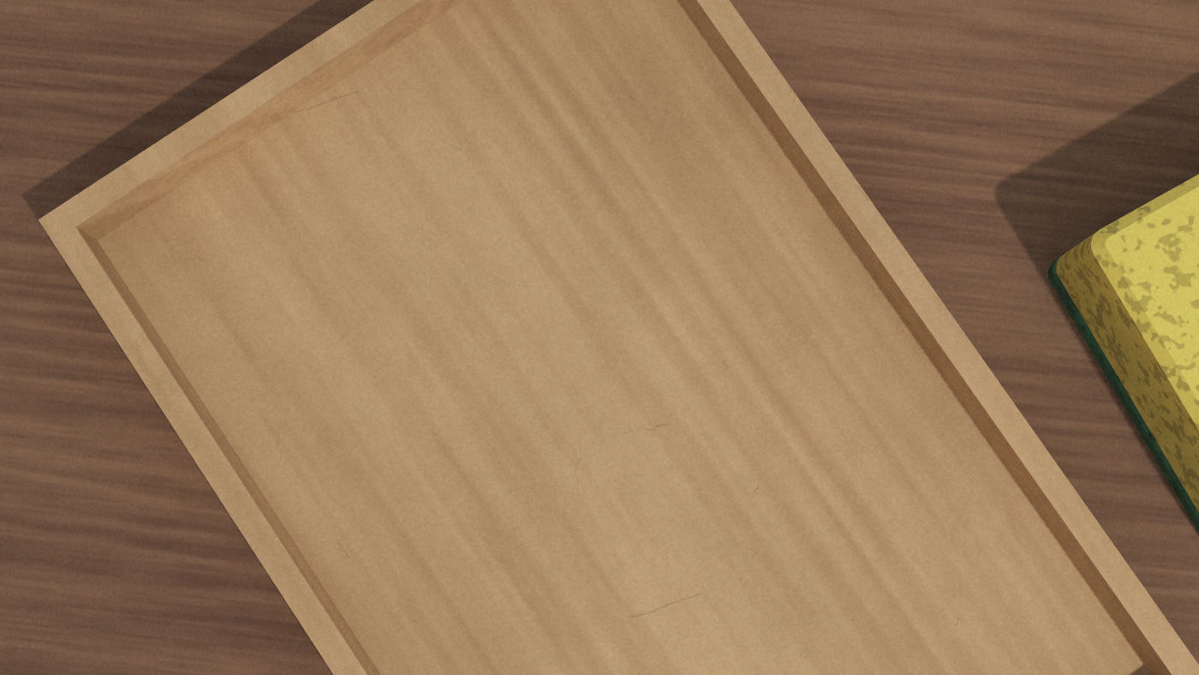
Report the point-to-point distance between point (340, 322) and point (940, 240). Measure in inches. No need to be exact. I get 5 in.
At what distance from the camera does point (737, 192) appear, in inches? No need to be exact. Depth: 15 in.
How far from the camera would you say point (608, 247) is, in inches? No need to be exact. Roughly 14 in.
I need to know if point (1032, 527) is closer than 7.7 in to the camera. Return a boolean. false
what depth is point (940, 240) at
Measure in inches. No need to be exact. Around 15 in.
